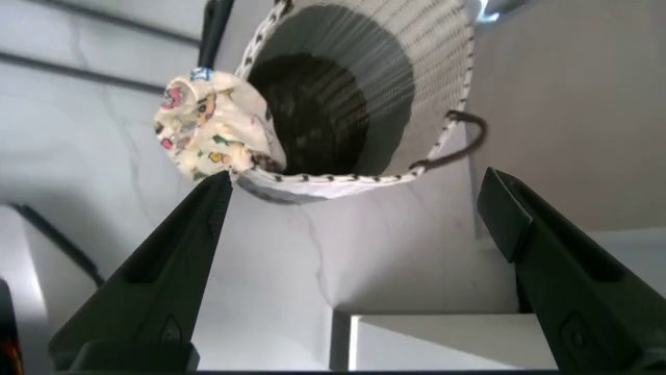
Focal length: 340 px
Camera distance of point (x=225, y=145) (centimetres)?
Roughly 35.0 centimetres.
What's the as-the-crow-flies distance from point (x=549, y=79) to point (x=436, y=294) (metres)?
roughly 0.757 metres
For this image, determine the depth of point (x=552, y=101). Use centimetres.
103.2 centimetres or so.
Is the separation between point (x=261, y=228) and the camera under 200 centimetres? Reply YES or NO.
YES.
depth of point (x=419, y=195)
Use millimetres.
The camera is 1087 millimetres from point (x=419, y=195).
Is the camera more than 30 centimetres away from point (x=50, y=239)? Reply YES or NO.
YES.
